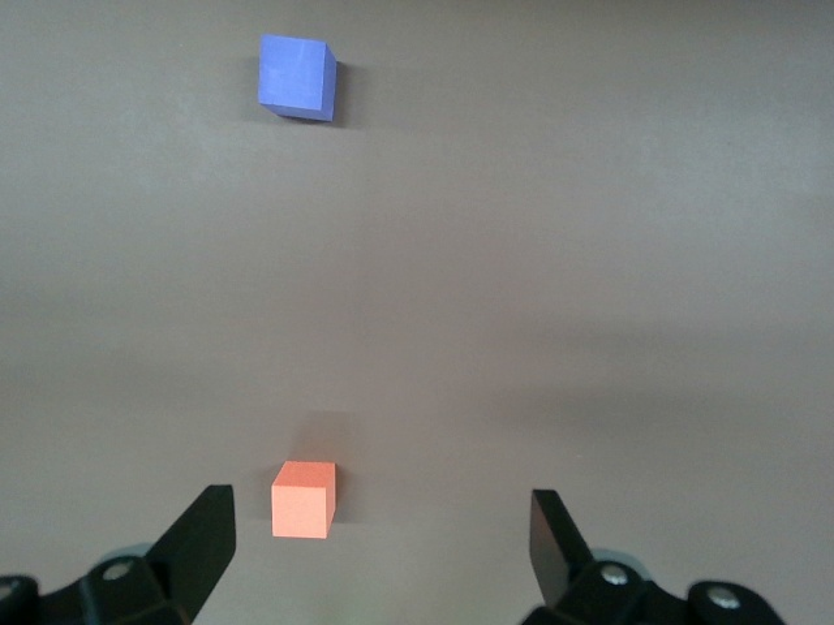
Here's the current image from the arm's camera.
To line up with the gripper, the purple block at (296, 77) should be shifted sideways, as seen in the image, to the right.
Looking at the image, the purple block at (296, 77) is positioned relative to the orange block at (304, 499) in this vertical direction: up.
Relative to the orange block at (304, 499), the gripper is on the right.
